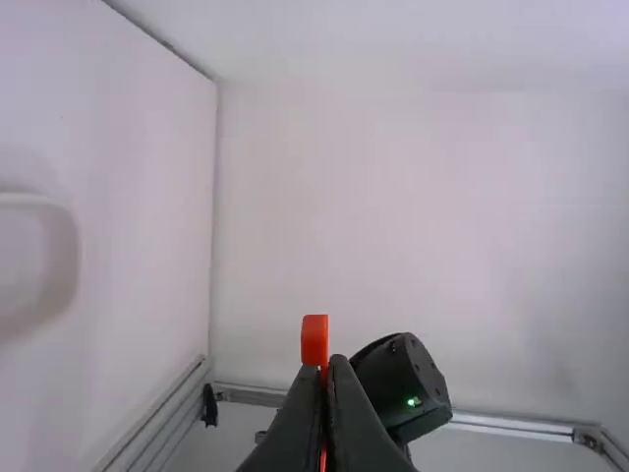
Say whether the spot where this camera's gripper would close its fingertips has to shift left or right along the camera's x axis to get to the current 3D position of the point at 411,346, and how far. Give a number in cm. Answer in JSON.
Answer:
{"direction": "right", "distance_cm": 6.4}

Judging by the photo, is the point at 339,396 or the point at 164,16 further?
the point at 164,16

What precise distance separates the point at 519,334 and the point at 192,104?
0.910 metres

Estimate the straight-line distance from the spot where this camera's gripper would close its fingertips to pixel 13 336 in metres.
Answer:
0.461

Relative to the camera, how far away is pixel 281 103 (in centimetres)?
92.2

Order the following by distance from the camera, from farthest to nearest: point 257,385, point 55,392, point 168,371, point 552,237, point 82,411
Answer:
point 257,385, point 552,237, point 168,371, point 82,411, point 55,392

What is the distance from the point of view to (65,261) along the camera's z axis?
44.1 centimetres

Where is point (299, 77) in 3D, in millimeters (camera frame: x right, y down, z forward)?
(-52, -359, 844)

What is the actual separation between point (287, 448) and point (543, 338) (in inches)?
40.20

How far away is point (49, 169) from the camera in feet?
1.452

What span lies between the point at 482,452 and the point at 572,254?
51.2 cm

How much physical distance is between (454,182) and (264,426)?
2.488 feet

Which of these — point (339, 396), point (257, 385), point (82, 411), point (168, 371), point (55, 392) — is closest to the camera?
point (339, 396)

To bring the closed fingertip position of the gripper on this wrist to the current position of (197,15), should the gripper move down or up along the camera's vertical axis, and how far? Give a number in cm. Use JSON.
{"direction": "up", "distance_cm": 37.2}

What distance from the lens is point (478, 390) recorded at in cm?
93.8

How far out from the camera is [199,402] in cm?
87.8

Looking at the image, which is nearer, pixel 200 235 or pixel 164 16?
pixel 164 16

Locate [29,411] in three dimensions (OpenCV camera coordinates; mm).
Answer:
(-339, 199, 440)

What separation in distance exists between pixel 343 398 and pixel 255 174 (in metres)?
0.914

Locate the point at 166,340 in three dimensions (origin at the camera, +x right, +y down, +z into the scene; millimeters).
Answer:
(-313, 202, 764)

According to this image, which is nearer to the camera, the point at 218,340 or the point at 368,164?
the point at 368,164

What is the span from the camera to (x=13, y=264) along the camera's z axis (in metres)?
0.401

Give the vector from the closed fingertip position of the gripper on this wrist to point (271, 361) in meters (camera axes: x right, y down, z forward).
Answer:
(-0.132, 0.278, 0.890)

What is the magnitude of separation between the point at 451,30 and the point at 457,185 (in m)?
0.387

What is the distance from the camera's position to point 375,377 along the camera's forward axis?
26.6cm

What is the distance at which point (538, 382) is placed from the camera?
3.008 ft

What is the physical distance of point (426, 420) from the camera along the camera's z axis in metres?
0.273
